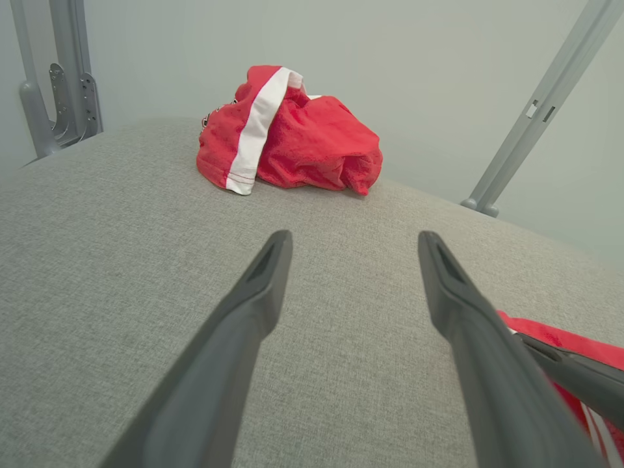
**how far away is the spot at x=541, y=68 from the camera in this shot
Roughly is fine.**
about 563mm

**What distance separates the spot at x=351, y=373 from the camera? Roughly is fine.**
about 205mm

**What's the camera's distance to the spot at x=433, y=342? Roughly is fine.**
about 233mm

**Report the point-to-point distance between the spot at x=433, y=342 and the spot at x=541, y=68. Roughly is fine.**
about 637mm

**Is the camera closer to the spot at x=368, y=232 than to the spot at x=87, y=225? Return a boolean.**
false

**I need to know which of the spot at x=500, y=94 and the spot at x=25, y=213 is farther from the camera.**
the spot at x=500, y=94

